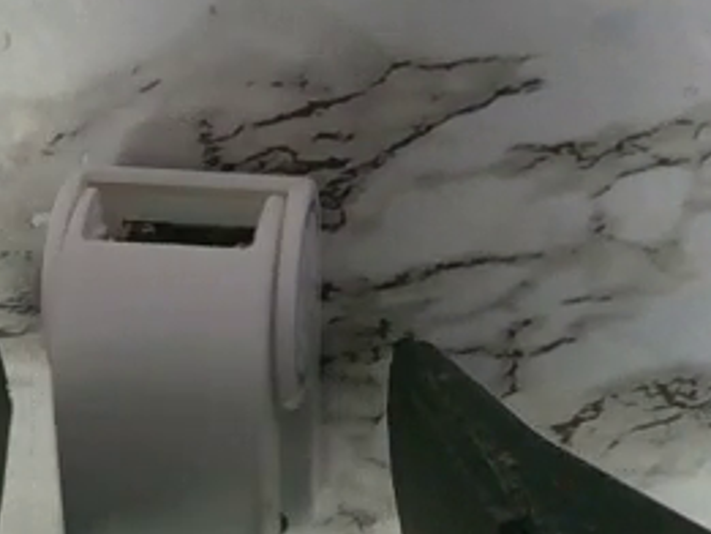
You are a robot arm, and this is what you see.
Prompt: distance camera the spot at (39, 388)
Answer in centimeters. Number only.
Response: 16.4

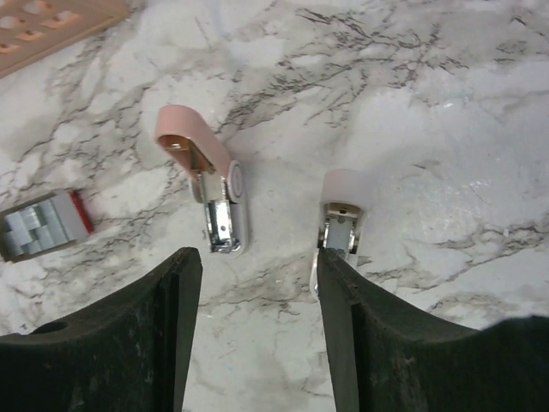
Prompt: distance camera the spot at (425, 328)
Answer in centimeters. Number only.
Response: 6.9

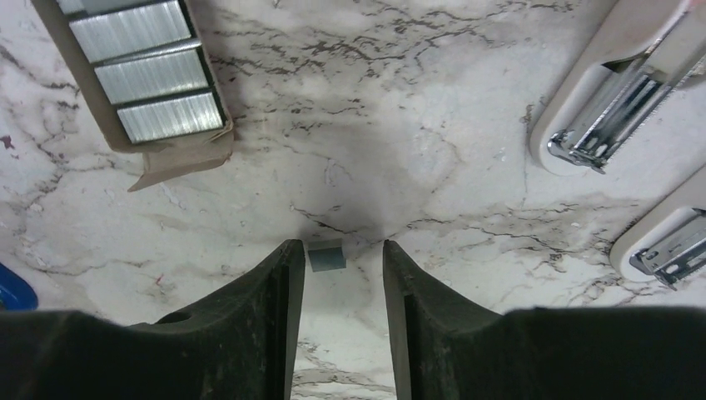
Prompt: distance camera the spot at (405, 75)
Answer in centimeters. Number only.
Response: 12.5

